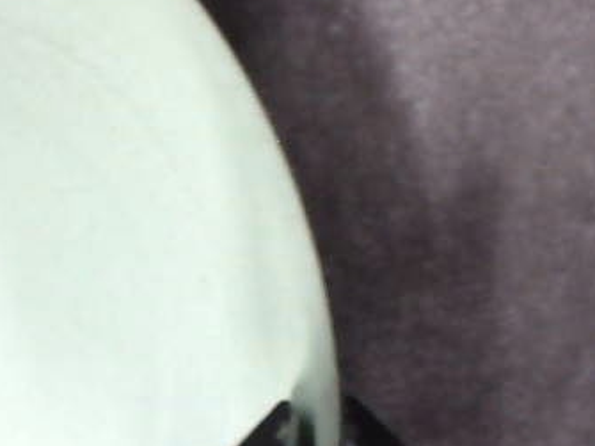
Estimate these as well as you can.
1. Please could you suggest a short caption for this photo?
Pale curved edge against a purplish-grey surface
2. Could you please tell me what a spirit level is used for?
A spirit level is used to check whether a surface is perfectly horizontal or vertical.
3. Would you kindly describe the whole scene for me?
A smooth, pale object with a curved edge fills the left side of this blurry close-up. To its right is a dark, purplish-grey surface with shadows across it. Small dark shapes, possibly the tips of a gripper, show at the bottom edge.
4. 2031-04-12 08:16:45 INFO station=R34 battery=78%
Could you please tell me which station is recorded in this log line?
The station recorded in the log line is R34.
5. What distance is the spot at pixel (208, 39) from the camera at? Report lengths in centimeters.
14.5 centimeters
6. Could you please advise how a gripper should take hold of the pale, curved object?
Grip it gently by its curved edge and keep it level while lifting.
